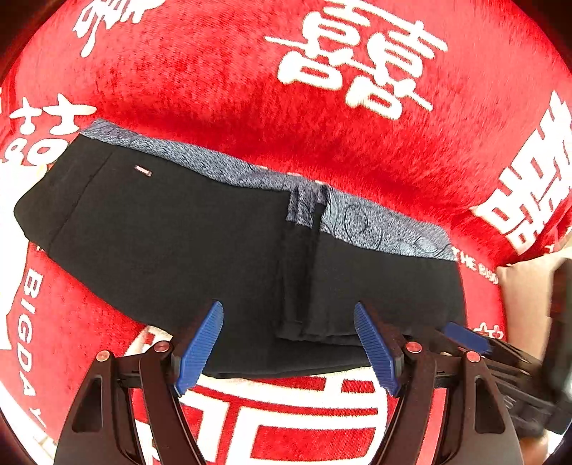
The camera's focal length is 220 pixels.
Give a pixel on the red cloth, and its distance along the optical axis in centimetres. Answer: (250,89), 21 cm
